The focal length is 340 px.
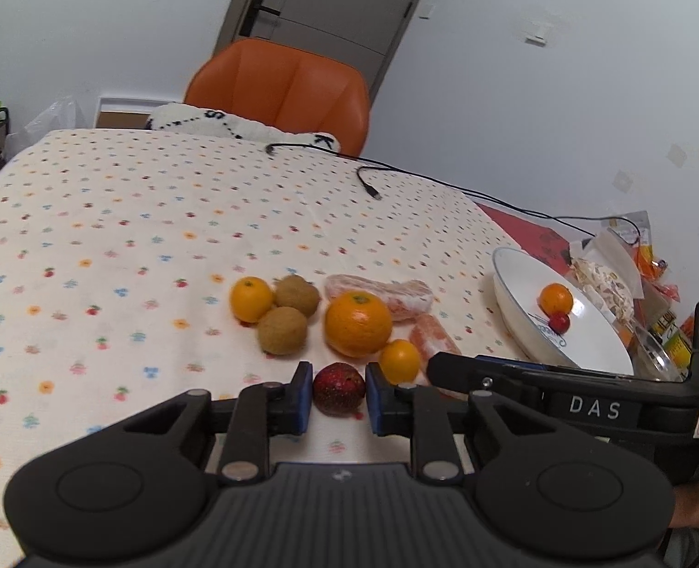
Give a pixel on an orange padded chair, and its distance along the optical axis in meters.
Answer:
[279,81], 0.771 meters

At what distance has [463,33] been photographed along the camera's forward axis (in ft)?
3.70

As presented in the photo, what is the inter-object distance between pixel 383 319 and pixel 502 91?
1228mm

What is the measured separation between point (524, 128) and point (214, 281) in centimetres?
114.7

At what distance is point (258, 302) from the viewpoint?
0.584ft

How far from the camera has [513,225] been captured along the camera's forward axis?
66.6 cm

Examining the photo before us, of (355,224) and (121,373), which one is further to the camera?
(355,224)

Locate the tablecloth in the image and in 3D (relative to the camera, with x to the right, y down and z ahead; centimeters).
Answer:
[113, 239], at (-15.8, -3.1, 19.0)

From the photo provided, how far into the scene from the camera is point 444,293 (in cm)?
29.8

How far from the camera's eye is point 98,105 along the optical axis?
1.05m

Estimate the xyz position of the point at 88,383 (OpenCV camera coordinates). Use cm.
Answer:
(-11.7, 4.4, 11.5)

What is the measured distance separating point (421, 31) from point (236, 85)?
1153 mm

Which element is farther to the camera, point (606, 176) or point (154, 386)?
point (606, 176)

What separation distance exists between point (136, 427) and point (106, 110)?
160.6 cm

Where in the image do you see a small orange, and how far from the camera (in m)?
(400, 361), 0.180 m

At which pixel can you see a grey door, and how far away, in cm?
(308, 14), 121.8 cm

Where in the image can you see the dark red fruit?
(339,389)

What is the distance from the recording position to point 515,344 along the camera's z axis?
27.8 cm

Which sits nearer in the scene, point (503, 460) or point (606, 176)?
point (503, 460)

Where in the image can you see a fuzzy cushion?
(234, 124)

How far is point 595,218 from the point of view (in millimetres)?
780

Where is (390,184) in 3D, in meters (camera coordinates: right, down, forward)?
(0.063, -0.152, 0.506)

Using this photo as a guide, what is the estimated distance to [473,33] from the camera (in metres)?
1.08
